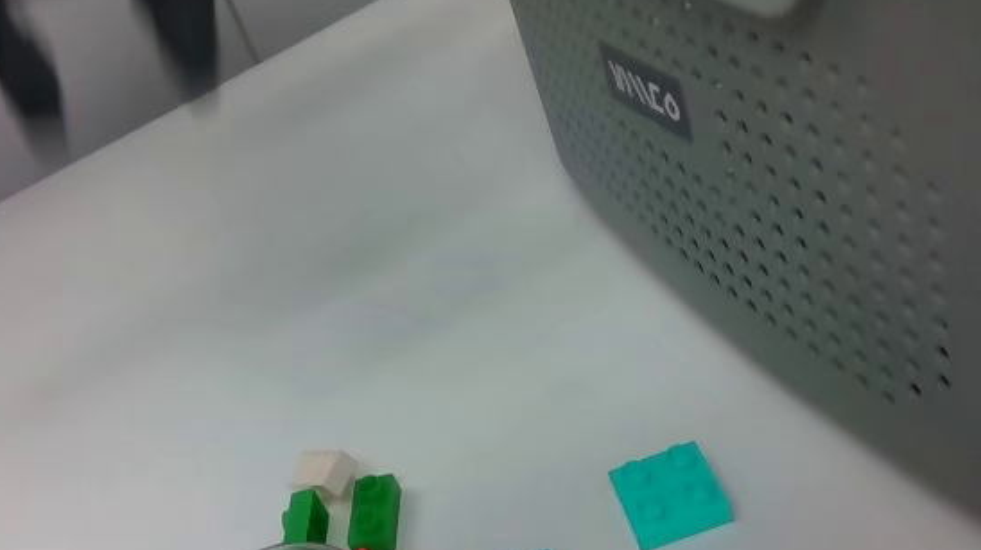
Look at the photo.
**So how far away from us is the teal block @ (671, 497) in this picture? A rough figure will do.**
Approximately 36cm.

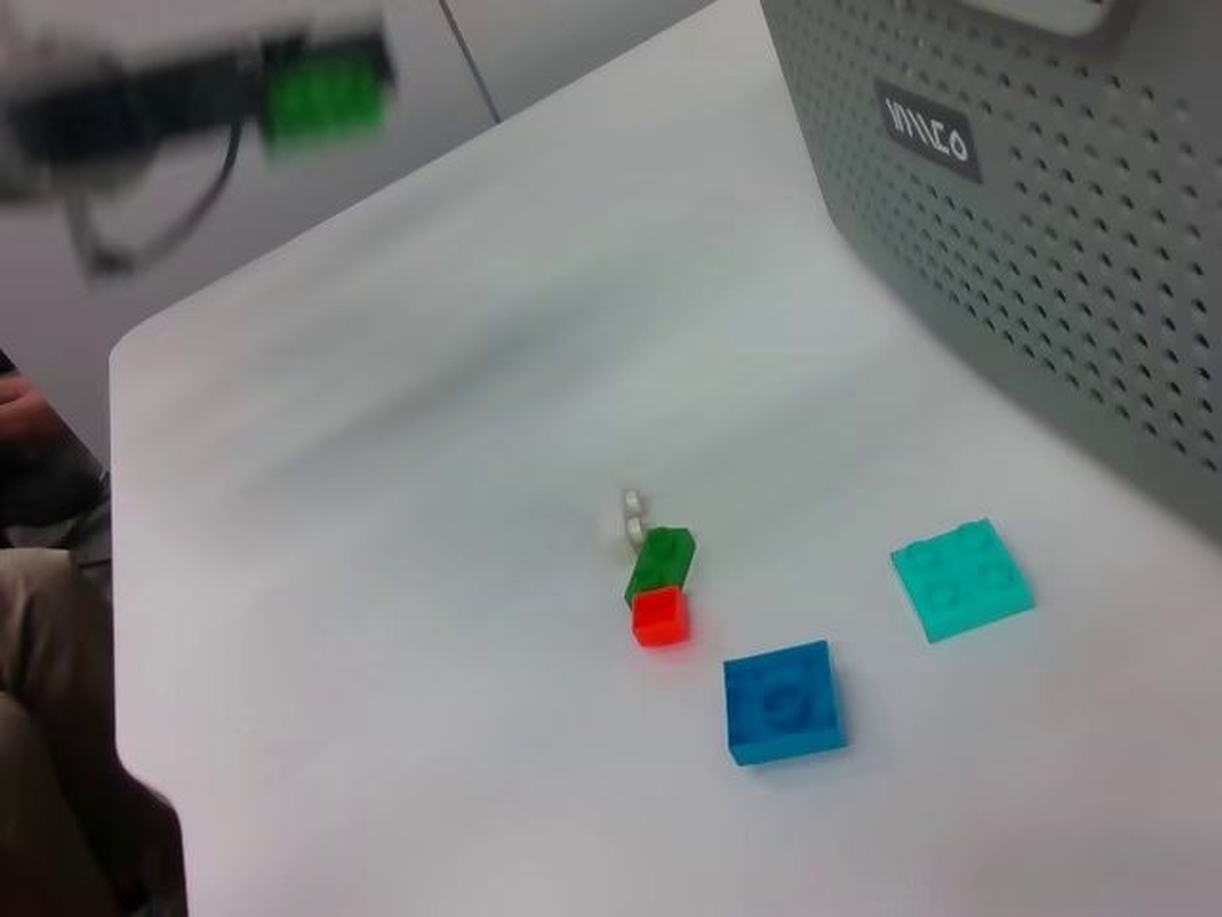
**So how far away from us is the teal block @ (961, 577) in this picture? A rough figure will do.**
Approximately 35cm.

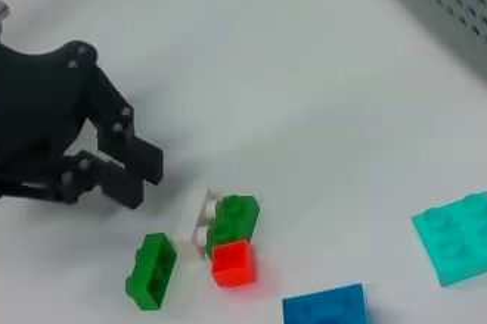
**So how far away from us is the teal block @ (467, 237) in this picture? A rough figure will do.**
Approximately 35cm.

